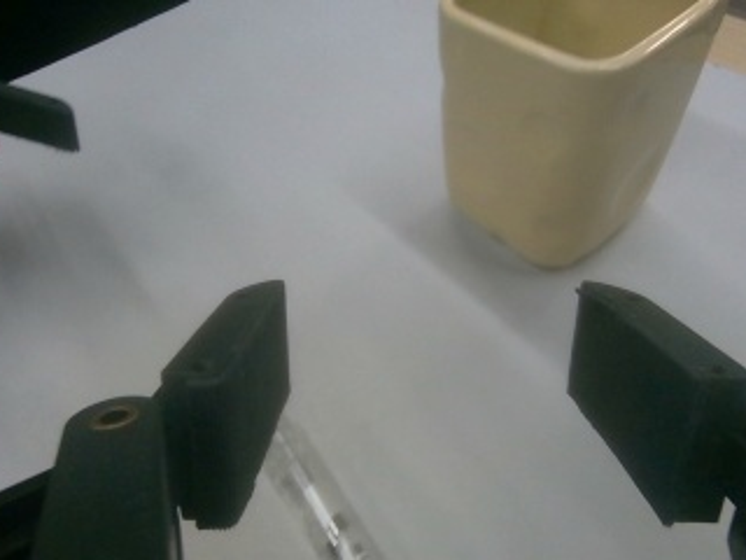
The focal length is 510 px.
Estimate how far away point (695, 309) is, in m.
0.229
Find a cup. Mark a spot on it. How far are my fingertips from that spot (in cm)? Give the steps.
Where the fingertips would meet: at (424, 309), depth ≈ 11.2 cm
Cup: at (572, 73), depth ≈ 16.1 cm
Ahead = object depth − fingertip depth = 16.1 − 11.2 = 4.9 cm
Right of the fingertips ≈ 5.1 cm
Down from the fingertips ≈ -7.2 cm
Straight-line distance = √(ahead² + right² + down²) = √(4.9² + 5.1² + (-7.2)²) = 10.1 cm
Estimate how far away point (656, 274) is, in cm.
24.2
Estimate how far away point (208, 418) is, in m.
0.067
